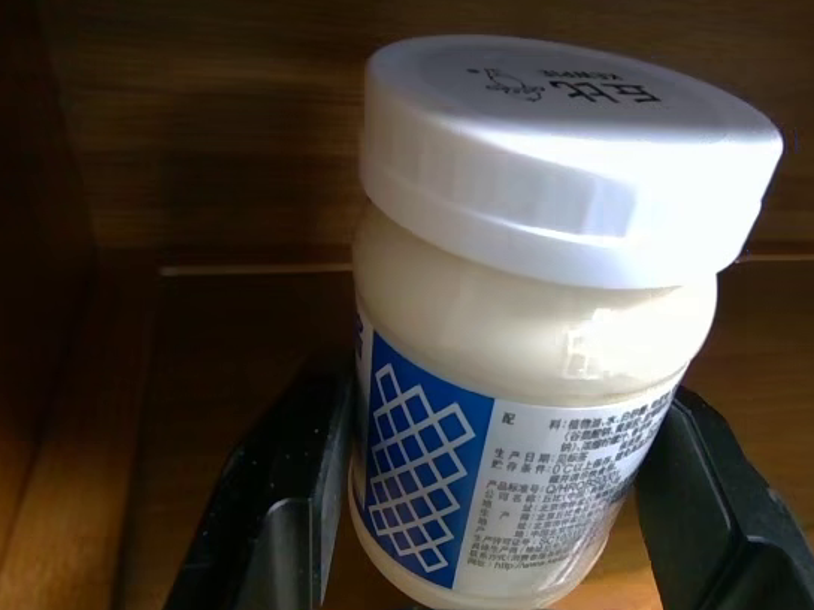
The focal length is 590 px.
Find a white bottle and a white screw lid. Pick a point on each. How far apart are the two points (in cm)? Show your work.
White bottle: pixel (565, 193), depth: about 5.8 cm
White screw lid: pixel (557, 163), depth: about 5.7 cm
Offset across the image: about 0.3 cm
Depth offset = 5.8 - 5.7 = 0.1 cm
Total distance = sqrt(offset across the image^2 + depth offset^2) = sqrt(0.3^2 + 0.1^2) = 0.3 cm
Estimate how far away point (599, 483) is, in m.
0.083
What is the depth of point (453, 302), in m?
0.068
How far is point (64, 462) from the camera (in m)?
0.129
